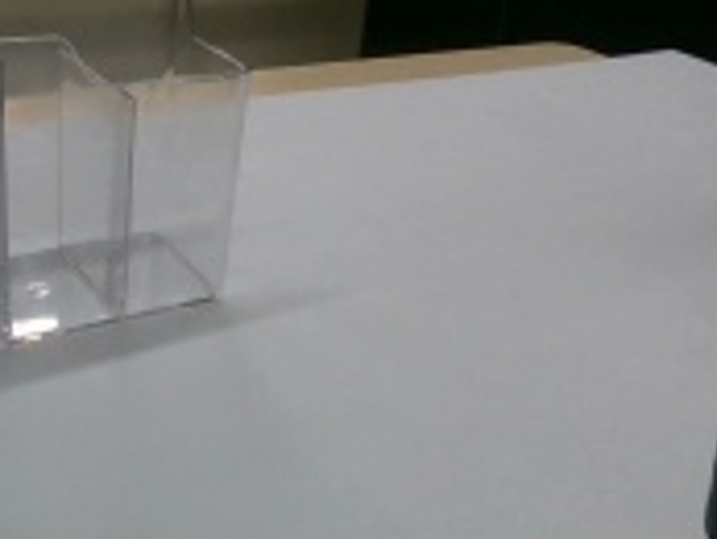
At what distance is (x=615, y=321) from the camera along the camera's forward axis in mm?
366

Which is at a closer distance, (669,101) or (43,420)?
(43,420)

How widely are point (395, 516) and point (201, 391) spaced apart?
74 millimetres

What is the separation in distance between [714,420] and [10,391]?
9.00 inches

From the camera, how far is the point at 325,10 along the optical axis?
6.353 ft

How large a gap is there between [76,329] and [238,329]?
5.6 centimetres

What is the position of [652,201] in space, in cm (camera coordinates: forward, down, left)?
(48.0, -3.3, -14.3)

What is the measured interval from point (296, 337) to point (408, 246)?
0.10 metres

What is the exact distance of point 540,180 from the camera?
1.589 ft

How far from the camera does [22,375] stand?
26.8cm

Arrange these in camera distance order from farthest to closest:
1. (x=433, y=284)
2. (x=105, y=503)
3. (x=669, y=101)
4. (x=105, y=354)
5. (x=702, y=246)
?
1. (x=669, y=101)
2. (x=702, y=246)
3. (x=433, y=284)
4. (x=105, y=354)
5. (x=105, y=503)

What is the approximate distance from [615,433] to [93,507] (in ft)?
0.55

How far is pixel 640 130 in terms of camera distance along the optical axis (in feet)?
1.90

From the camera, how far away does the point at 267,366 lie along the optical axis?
0.30 meters

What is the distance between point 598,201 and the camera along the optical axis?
1.542 ft

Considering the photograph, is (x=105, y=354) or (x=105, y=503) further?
(x=105, y=354)

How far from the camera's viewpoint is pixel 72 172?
26.2 centimetres

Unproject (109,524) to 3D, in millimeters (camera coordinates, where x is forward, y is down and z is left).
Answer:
(223, 66, 64)

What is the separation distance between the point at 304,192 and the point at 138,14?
13.6 cm

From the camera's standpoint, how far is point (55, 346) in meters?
0.28

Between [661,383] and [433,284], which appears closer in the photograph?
[661,383]

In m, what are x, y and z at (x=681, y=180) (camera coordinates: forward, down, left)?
(0.513, -0.046, -0.167)

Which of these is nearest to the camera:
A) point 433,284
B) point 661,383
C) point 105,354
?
point 105,354
